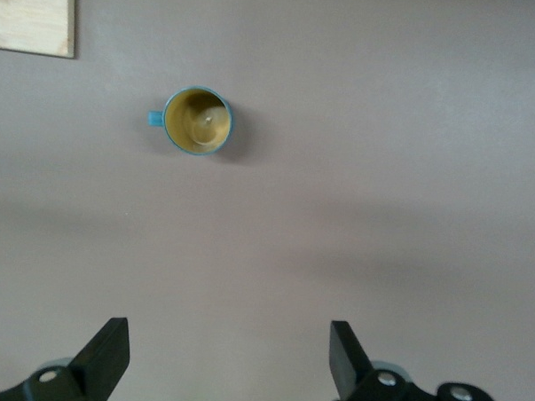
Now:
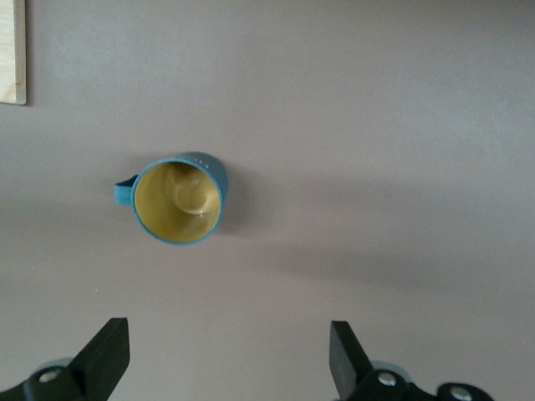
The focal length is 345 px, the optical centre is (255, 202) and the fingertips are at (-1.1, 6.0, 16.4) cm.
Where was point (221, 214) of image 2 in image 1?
[228, 137]
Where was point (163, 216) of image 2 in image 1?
[184, 139]
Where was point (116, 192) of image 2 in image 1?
[150, 116]
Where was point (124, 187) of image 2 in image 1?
[156, 112]
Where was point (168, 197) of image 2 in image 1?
[186, 130]
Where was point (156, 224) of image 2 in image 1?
[178, 140]
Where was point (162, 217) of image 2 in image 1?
[182, 138]
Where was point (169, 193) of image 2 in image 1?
[186, 128]
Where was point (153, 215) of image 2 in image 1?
[177, 134]
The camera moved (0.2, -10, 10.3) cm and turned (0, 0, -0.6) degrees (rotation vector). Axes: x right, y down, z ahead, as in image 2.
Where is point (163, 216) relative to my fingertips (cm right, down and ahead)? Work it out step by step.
Match in image 1: (184, 139)
Lens distortion: small
Without the rotation = (184, 139) rotated by (0, 0, 0.6) degrees = (185, 138)
Parallax in y = 138 - 216 = -78 px
Pixels from centre = 138 - 202 = -64 px
Depth = (focal length · move down - pixels from centre · move ahead) / parallax = (345 · (-10) - (-64) · 10.3) / (-78) = (-3450 - (-659.2)) / (-78) = -2790.8 / (-78) = 35.8 cm
Right of the camera = (x - centre x) · depth / focal length = (163 - 255) · 35.8 / 345 = -9.5 cm
Down from the camera = (y - centre y) · depth / focal length = (216 - 202) · 35.8 / 345 = 1.5 cm
Offset = (right, down, depth) - fingertips = (-9.5, 1.5, 35.8) - (-1.1, 6.0, 16.4) = (-8.4, -4.5, 19.4) cm
Would the fingertips close on that exact spot? no
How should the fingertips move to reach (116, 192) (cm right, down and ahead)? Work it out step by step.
Match in image 1: (150, 116)
Lens distortion: small
Without the rotation = (150, 116) rotated by (0, 0, 0.6) degrees = (151, 115)
Parallax in y = 115 - 192 = -77 px
Pixels from centre = 115 - 202 = -87 px
Depth = (focal length · move down - pixels from centre · move ahead) / parallax = (345 · (-10) - (-87) · 10.3) / (-77) = (-3450 - (-896.1)) / (-77) = -2553.9 / (-77) = 33.2 cm
Right of the camera = (x - centre x) · depth / focal length = (116 - 255) · 33.2 / 345 = -13.4 cm
Down from the camera = (y - centre y) · depth / focal length = (192 - 202) · 33.2 / 345 = -1.0 cm
Offset = (right, down, depth) - fingertips = (-13.4, -1.0, 33.2) - (-1.1, 6.0, 16.4) = (-12.3, -7.0, 16.8) cm
Would the fingertips close on that exact spot? no
